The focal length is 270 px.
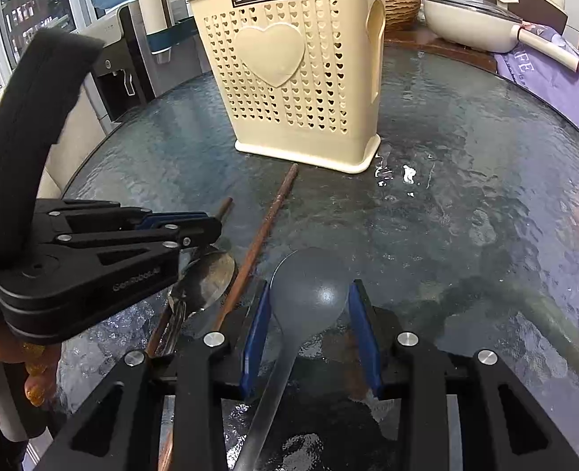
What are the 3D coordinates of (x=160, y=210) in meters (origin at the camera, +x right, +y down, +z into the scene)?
(-0.116, -0.021, 0.226)

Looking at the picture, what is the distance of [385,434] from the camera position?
10.0cm

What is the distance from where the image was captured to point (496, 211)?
0.166m

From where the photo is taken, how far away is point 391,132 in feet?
0.804

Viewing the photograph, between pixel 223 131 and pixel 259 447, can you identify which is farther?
pixel 223 131

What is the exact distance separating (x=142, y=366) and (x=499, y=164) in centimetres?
29.4

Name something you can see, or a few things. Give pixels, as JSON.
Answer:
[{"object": "glass table", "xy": [487, 196]}]

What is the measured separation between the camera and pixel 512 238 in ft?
0.490

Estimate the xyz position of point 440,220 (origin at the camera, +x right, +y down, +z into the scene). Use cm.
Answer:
(10.6, -0.9, 17.2)

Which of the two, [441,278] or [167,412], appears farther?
[441,278]

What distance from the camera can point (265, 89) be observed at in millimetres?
188

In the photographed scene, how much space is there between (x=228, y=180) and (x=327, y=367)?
0.173m

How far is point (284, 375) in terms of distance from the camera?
12.8 centimetres

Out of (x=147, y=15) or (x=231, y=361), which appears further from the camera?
(x=147, y=15)

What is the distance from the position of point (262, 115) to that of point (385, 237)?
0.458 ft

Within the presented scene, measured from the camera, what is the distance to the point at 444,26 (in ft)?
1.452

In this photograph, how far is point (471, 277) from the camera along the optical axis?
0.141 m

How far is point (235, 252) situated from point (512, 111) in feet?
1.285
